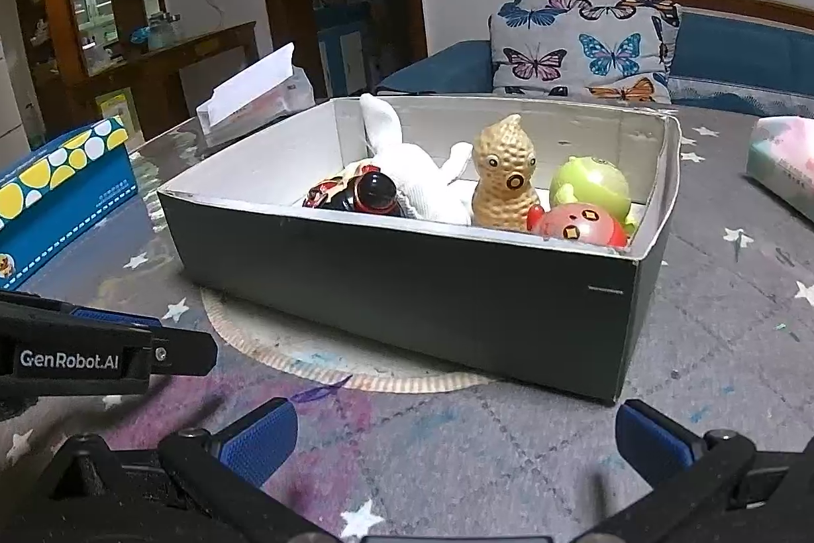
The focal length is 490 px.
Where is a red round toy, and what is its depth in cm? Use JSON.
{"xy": [579, 221], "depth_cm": 21.4}
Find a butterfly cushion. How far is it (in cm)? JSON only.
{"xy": [560, 41], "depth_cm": 149.4}
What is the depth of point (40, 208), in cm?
35.5
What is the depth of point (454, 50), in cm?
163.5
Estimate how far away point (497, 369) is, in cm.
21.5
